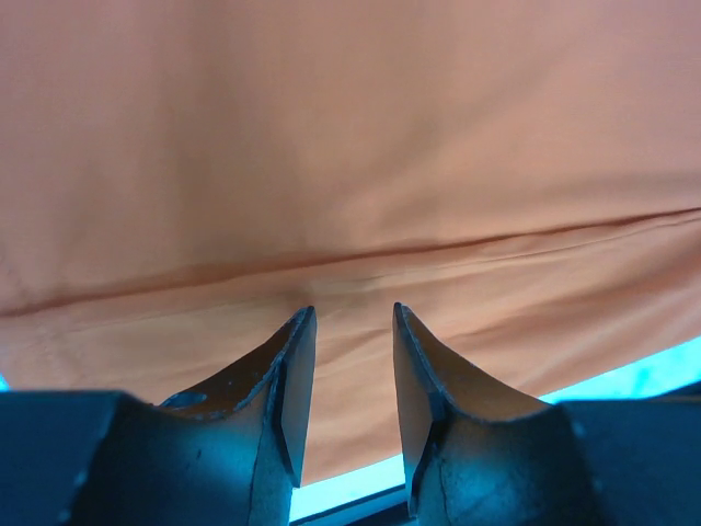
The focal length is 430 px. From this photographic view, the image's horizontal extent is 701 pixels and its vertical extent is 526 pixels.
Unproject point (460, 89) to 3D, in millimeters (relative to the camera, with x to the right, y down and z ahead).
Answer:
(34, -58, 141)

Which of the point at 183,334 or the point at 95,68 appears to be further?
the point at 183,334

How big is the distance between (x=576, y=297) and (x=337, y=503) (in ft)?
0.521

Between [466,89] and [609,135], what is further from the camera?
[609,135]

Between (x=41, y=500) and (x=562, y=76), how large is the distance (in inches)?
6.93

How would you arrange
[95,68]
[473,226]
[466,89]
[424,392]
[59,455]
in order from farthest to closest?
[473,226] → [466,89] → [95,68] → [424,392] → [59,455]

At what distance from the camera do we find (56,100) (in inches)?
4.11

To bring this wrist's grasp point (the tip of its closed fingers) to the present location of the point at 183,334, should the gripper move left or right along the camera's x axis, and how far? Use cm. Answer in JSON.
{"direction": "left", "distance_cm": 5.7}

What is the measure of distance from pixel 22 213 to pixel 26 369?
0.051 metres

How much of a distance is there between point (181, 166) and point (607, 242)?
0.185 m

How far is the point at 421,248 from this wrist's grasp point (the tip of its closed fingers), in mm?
39

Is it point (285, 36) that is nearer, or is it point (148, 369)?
point (285, 36)

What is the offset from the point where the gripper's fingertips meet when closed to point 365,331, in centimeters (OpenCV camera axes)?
(0.5, 0.8, 2.4)

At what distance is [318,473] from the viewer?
202 millimetres

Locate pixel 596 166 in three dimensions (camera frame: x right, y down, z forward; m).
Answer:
(0.099, -0.041, 0.176)

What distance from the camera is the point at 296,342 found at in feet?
0.360

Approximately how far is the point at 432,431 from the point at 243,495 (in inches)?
1.25

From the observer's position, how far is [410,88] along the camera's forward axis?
0.135m

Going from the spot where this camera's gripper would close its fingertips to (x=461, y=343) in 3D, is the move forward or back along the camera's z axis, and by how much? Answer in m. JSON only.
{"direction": "forward", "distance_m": 0.047}

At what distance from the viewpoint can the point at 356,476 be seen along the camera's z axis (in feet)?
0.704

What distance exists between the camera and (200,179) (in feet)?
0.409

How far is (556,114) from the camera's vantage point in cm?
15.8

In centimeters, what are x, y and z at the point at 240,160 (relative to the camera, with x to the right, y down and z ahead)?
(-3.4, -3.1, 12.6)

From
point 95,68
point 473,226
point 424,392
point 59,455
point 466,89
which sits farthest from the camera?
point 473,226

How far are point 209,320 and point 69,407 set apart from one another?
4.60 inches

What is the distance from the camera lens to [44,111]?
0.105m

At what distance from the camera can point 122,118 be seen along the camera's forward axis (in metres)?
0.111
